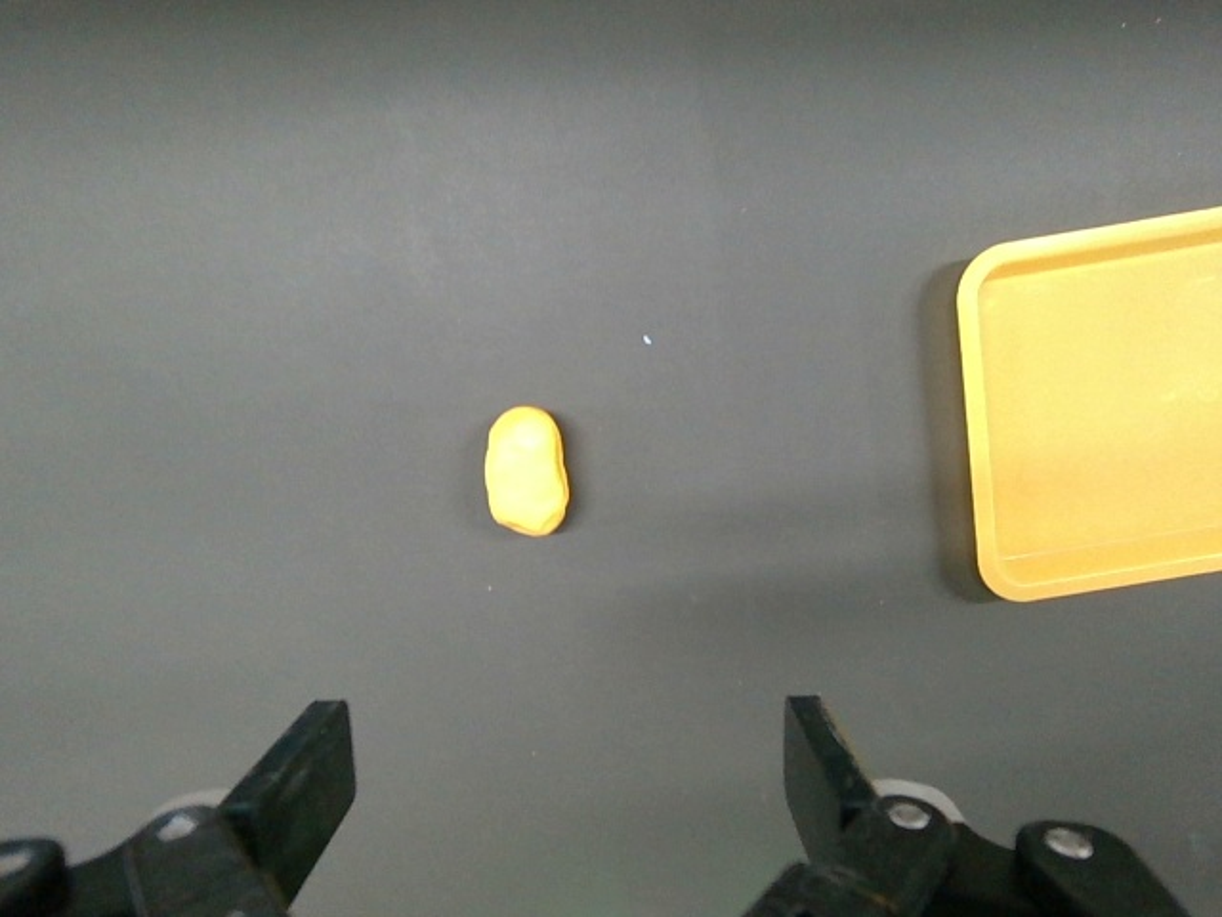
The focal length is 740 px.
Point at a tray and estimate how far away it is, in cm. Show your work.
Pixel: (1093, 325)
Opposite edges: (1087, 230), (1114, 586)
Apparent size = √((1114 − 1087)² + (586 − 230)²) = 357 px
True size ≈ 26.2 cm
Distance = focal length × true size / apparent size = 740 × 26.2 / 357 = 54.3 cm
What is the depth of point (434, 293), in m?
0.539
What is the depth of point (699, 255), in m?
0.535
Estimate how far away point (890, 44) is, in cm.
51.2
